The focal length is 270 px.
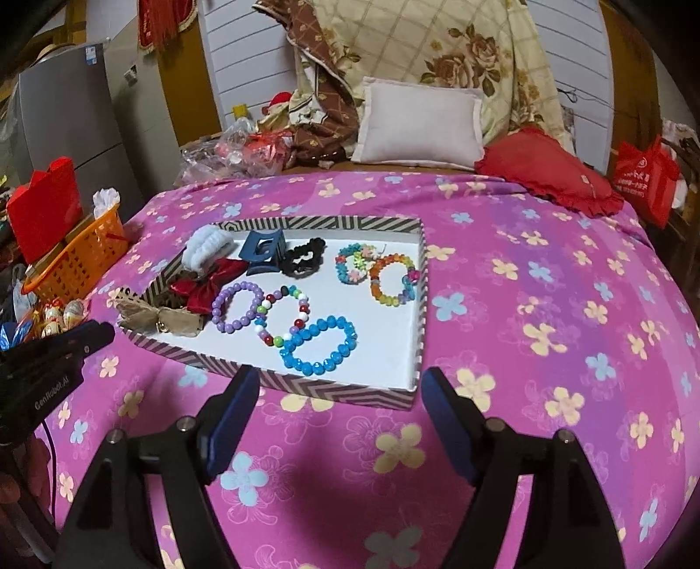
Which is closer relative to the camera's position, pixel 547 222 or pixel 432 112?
pixel 547 222

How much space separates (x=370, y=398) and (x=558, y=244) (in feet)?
1.241

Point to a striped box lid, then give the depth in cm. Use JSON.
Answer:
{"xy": [306, 385], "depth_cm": 18.3}

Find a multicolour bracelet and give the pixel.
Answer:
(285, 316)

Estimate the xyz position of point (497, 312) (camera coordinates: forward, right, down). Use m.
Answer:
(0.235, 0.161, 0.013)

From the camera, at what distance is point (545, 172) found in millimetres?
425

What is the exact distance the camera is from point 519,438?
61mm

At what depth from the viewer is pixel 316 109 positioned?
2.471 feet

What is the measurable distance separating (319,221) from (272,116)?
788 millimetres

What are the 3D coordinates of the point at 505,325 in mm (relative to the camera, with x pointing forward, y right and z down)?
(223, 164, 25)

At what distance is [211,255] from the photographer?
0.340 metres

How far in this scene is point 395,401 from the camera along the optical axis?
0.559 feet

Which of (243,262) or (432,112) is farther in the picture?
(432,112)

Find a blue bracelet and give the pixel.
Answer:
(320, 346)

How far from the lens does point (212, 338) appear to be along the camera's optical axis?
0.853 feet

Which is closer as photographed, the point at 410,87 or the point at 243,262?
the point at 243,262

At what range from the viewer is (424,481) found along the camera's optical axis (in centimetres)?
14.2

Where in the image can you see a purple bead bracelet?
(236, 307)

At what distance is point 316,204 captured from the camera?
0.466 m

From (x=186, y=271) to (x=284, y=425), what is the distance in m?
0.254

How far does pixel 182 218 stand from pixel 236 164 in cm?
35.9
